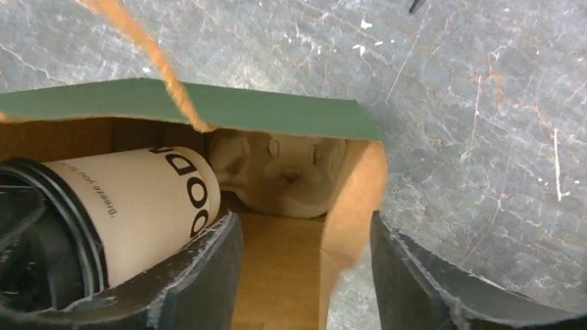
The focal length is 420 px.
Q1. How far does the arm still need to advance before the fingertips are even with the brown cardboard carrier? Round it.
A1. 8 cm

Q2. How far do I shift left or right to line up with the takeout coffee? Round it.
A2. Left by 9 cm

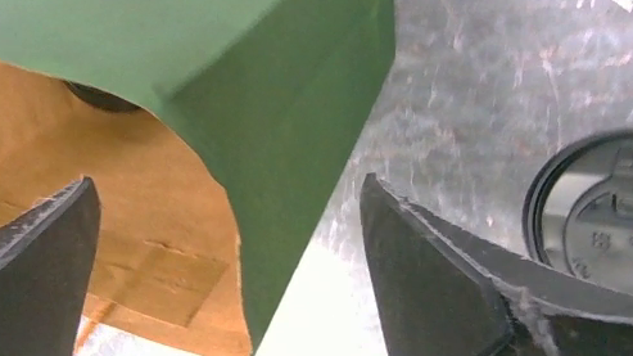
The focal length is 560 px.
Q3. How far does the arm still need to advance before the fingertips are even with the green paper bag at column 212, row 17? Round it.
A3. 8 cm

